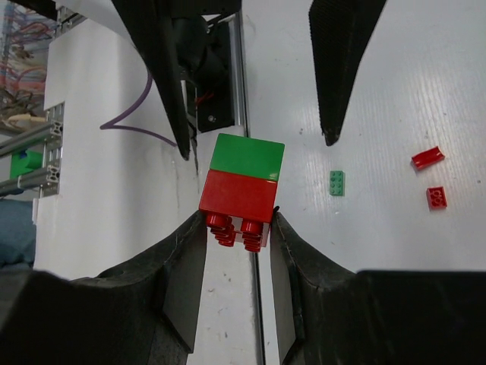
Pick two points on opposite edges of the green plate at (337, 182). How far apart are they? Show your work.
Actual size ≈ 3.4 cm
Opposite edges: (337, 170), (337, 195)
Size in pixels = 195 - 170 = 25 px
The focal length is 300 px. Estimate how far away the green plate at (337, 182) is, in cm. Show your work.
Depth = focal length × actual size / size in pixels = 300 × 3.4 / 25 = 40.8 cm
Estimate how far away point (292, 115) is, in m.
0.451
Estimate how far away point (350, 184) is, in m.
0.395
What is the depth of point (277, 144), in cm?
14.0
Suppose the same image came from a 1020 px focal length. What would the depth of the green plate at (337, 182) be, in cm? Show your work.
Depth = focal length × actual size / size in pixels = 1020 × 3.4 / 25 = 138.7 cm
